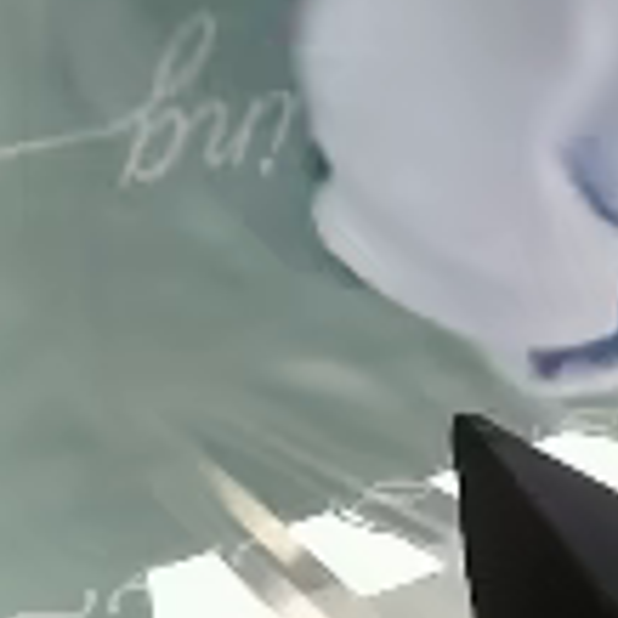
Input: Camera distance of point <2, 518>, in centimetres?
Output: Approx. 31.2 centimetres.
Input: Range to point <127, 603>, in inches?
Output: Approx. 13.2 inches.
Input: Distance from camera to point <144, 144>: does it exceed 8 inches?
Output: Yep.
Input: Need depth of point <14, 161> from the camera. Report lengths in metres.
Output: Approx. 0.299 metres.
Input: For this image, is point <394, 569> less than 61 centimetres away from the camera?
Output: Yep.
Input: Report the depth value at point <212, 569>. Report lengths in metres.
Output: Approx. 0.347 metres.
